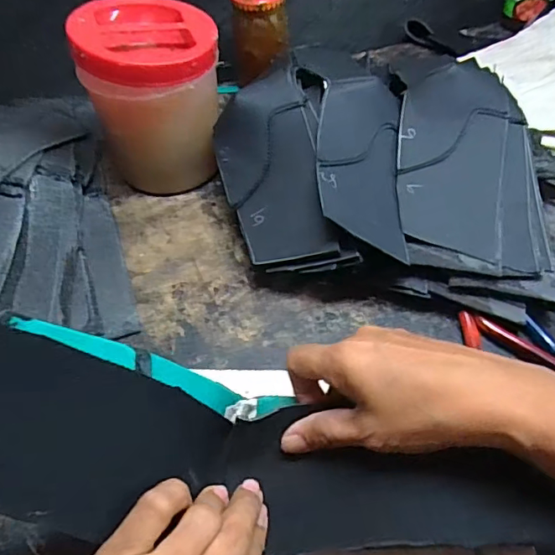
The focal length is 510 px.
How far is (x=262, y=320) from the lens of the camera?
15.94 inches

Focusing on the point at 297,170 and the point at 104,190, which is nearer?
the point at 297,170

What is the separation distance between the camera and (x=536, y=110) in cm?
55.2

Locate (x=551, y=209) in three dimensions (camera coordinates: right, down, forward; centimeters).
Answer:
(25.4, -6.3, 47.2)

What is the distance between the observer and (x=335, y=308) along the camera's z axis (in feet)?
1.348

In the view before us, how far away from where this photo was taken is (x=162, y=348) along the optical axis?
391 mm

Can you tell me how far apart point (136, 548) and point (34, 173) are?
346 mm

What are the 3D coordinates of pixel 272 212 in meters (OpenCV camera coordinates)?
(-0.004, -0.053, 0.416)

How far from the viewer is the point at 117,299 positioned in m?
0.421

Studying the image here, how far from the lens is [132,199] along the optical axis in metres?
0.501

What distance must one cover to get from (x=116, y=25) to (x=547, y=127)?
44.2 centimetres

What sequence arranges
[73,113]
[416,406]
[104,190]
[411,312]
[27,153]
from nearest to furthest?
[416,406], [411,312], [27,153], [104,190], [73,113]

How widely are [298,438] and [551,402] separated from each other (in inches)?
5.22

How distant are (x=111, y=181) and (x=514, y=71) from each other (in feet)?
1.516

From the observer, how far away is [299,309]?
1.348 ft

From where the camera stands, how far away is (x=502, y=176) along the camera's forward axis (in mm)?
412

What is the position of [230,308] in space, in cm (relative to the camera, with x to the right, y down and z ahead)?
(-3.8, 2.5, 41.4)

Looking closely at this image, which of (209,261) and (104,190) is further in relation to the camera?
(104,190)

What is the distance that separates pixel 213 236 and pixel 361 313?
0.155 m

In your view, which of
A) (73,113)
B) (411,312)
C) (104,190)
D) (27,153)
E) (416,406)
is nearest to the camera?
(416,406)

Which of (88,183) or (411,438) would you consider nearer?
(411,438)

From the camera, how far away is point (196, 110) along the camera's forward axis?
440 millimetres

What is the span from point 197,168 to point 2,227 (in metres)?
0.178
